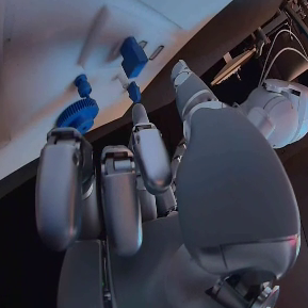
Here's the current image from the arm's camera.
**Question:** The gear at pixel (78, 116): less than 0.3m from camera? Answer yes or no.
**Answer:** yes

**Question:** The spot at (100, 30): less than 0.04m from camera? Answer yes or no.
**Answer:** no

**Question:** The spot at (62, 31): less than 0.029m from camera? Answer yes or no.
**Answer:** no

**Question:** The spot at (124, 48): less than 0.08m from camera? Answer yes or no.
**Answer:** no

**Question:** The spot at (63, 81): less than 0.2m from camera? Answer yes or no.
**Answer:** yes

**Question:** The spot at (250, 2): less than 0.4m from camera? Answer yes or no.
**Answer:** yes

